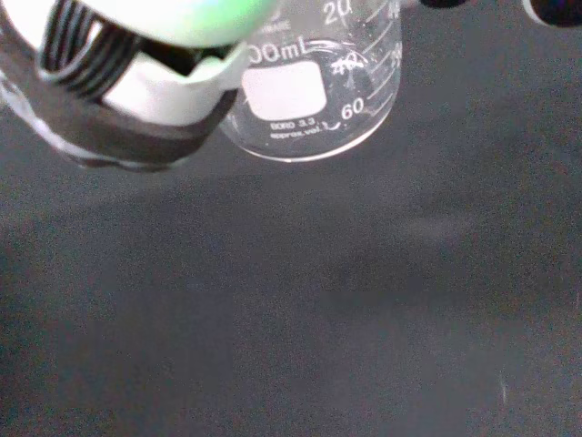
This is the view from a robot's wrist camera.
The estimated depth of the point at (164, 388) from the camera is 20.2 centimetres.
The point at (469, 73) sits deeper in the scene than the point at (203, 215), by 9.8 centimetres.
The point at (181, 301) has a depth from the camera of 24.2 centimetres.
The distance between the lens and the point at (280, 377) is 19.4 centimetres.
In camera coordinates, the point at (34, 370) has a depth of 22.5 centimetres.
